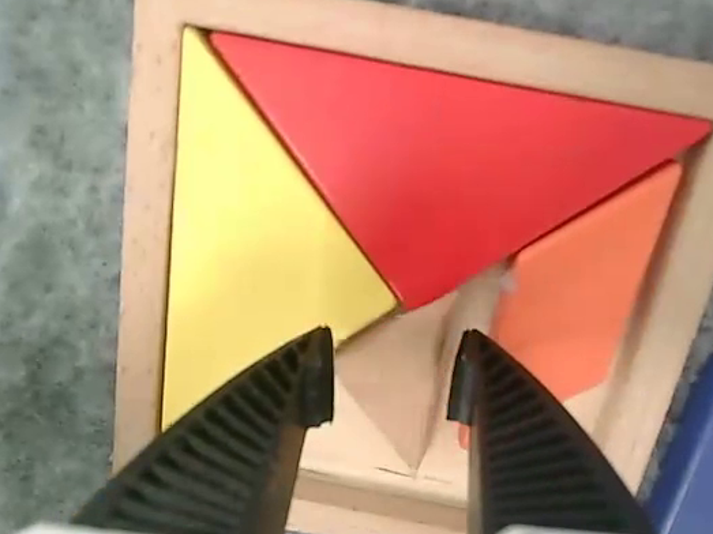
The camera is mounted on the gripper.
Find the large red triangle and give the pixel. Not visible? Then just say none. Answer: (436, 169)
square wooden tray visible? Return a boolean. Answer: True
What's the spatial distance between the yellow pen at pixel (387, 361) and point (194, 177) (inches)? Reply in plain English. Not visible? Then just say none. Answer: none
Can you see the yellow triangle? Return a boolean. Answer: True
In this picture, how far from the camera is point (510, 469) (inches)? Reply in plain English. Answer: The camera depth at point (510, 469) is 3.5 inches.
